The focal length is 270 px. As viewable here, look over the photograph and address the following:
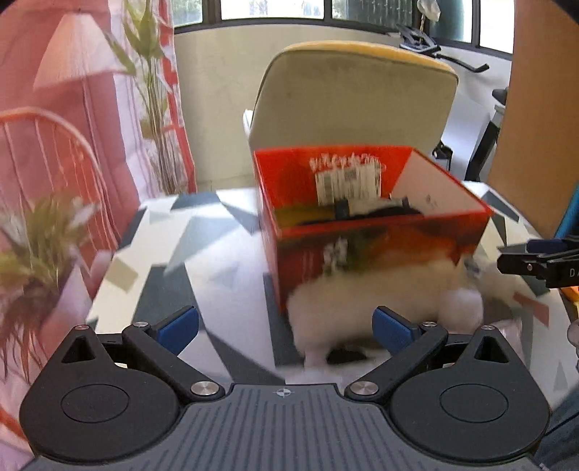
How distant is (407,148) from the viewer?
0.461m

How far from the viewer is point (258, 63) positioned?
135.1 centimetres

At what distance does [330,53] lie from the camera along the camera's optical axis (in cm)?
36.0

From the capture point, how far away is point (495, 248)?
42.3 centimetres

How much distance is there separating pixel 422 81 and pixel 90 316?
700 mm

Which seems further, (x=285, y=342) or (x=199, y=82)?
(x=199, y=82)

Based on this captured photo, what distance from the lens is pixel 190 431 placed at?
44 mm

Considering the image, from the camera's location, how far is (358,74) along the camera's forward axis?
0.390m

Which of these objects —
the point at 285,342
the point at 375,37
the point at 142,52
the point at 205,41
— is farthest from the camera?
the point at 375,37

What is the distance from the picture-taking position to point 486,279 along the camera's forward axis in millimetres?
315

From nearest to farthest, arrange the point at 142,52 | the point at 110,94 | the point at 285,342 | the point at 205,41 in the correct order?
the point at 285,342 → the point at 110,94 → the point at 142,52 → the point at 205,41

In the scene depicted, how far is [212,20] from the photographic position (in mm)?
1194

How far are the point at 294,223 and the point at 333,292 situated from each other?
208 mm

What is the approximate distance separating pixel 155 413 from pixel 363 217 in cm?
40.3

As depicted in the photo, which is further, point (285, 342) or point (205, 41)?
point (205, 41)

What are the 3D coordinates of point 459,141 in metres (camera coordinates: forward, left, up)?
(1.095, -0.888, 0.522)

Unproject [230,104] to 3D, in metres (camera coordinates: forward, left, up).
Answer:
(1.480, 0.331, 0.857)

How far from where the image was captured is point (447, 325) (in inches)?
10.11

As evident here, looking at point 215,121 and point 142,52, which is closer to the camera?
point 142,52

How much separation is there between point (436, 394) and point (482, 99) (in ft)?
5.447

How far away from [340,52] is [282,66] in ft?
0.333

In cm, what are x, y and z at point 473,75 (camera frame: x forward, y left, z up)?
(103.5, -107.9, 96.8)

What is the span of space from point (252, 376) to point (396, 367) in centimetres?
24.2
